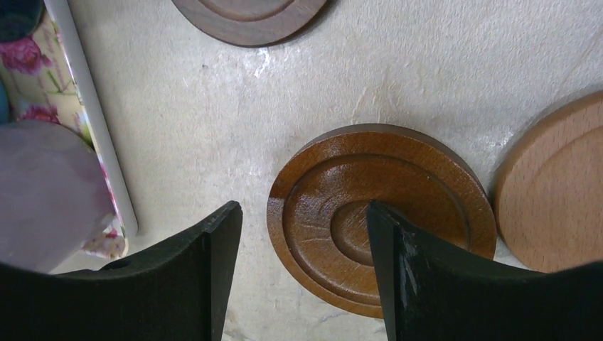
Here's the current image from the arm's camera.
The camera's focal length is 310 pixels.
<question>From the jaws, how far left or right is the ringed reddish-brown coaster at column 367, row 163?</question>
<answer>Best guess: 2.8 centimetres to the right.</answer>
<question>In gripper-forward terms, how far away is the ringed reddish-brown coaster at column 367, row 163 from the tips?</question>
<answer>Approximately 0.7 centimetres.</answer>
